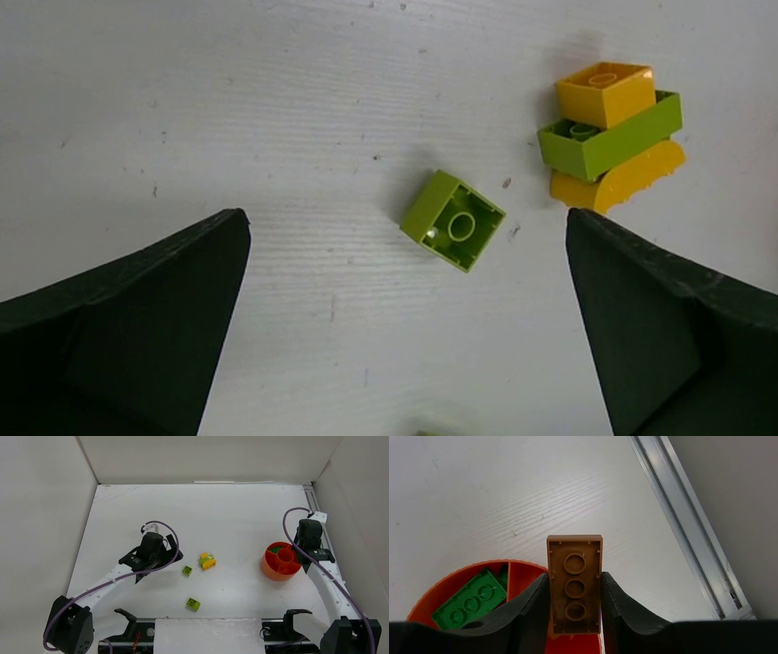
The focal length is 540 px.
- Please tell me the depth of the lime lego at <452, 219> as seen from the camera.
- 22.4 cm
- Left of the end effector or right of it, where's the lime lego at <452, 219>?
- right
